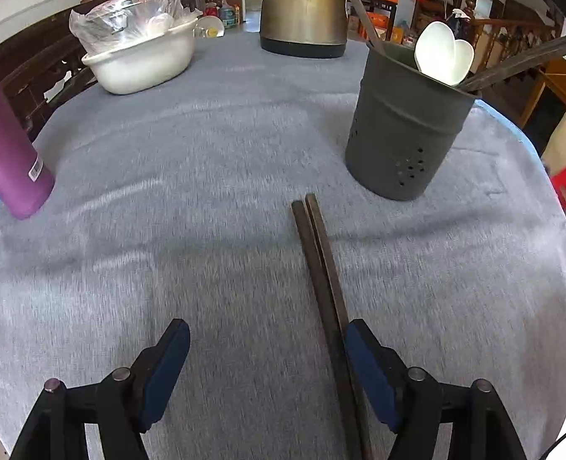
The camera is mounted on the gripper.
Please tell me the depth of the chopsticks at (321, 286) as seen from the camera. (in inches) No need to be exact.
5
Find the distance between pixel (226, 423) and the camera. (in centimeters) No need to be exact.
10
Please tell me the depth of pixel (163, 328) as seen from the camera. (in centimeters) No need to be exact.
12
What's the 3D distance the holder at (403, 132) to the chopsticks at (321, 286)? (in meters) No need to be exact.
0.10
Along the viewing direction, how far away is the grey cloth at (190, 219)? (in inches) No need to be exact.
6
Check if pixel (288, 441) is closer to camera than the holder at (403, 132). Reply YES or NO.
YES
